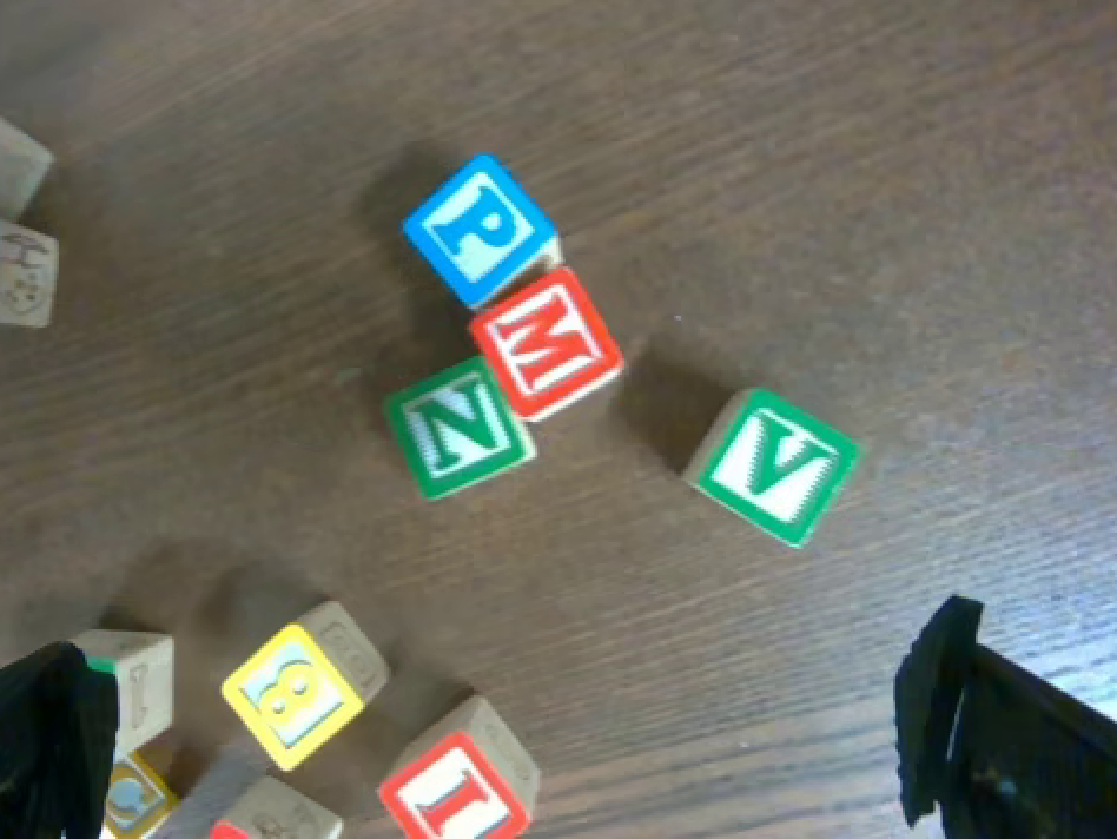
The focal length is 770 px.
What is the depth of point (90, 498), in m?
0.25
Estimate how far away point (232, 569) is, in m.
0.24
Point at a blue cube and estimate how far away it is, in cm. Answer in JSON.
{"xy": [481, 229], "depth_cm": 20.2}
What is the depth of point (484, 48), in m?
0.23
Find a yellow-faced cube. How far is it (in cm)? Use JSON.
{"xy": [314, 675], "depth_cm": 20.6}
